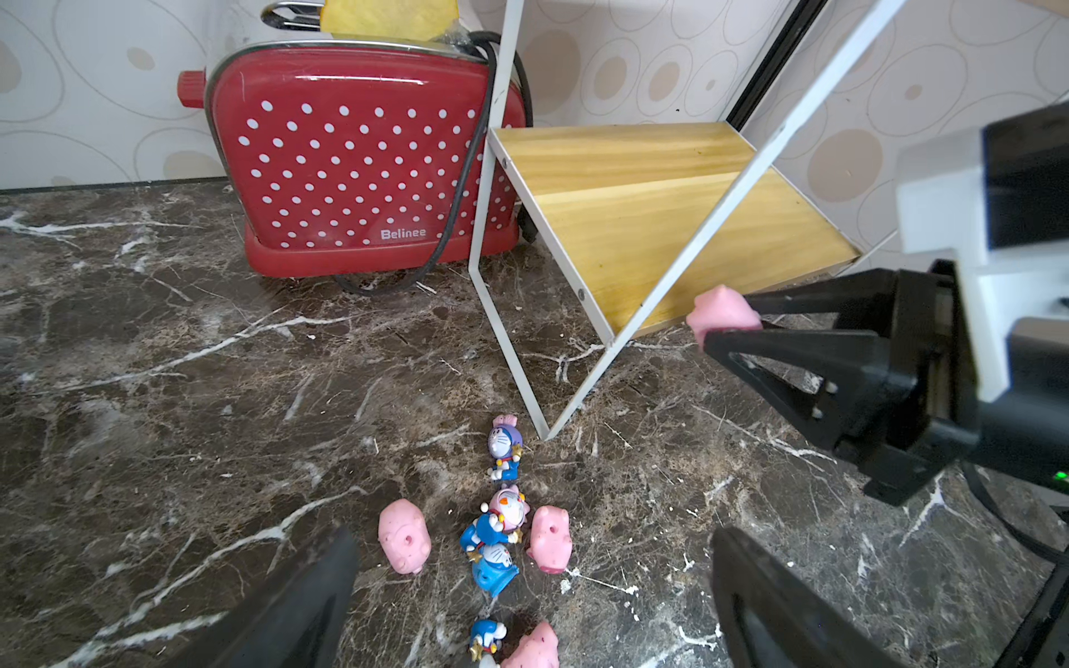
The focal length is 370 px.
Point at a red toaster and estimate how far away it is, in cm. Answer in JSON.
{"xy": [343, 121], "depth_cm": 27.4}
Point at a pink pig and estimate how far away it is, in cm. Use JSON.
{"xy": [402, 527], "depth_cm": 26.2}
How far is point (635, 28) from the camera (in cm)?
53.7
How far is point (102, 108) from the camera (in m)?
0.363
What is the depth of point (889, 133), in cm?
56.8
